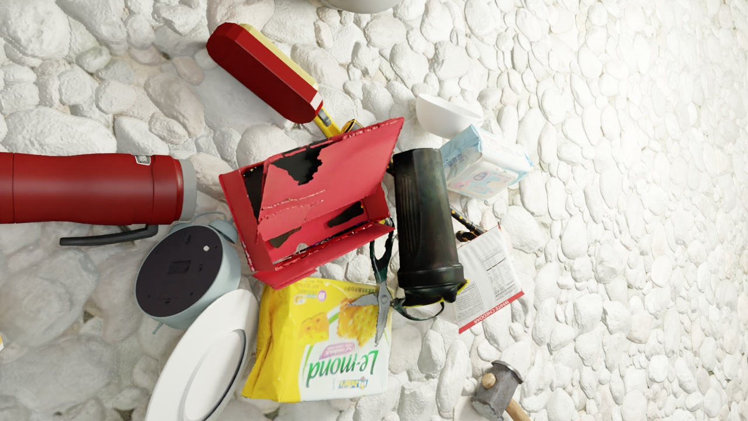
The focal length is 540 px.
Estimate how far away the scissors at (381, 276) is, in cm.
80.3
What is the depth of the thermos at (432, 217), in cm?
77.2
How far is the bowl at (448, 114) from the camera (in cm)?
90.9
